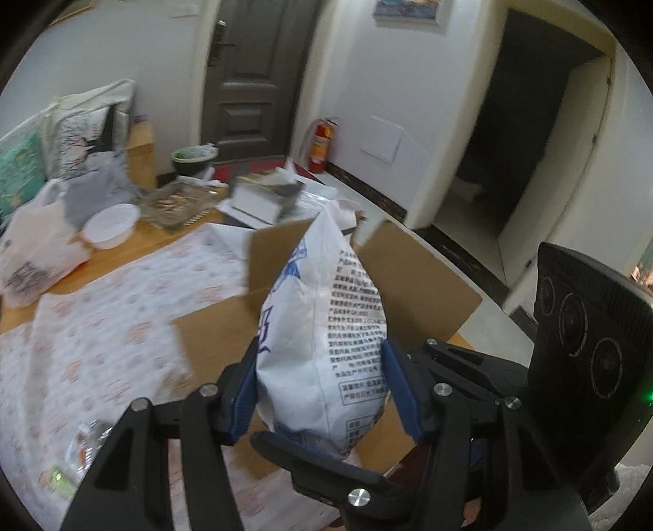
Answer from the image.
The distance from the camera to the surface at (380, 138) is 155.5 cm.
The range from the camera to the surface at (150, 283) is 33.9 cm.
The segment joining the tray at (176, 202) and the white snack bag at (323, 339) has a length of 54.3 cm.
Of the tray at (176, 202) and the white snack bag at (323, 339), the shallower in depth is the white snack bag.
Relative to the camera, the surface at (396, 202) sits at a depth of 169.0 cm.
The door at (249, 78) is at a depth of 142.2 cm.
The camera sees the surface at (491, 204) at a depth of 235.2 cm.
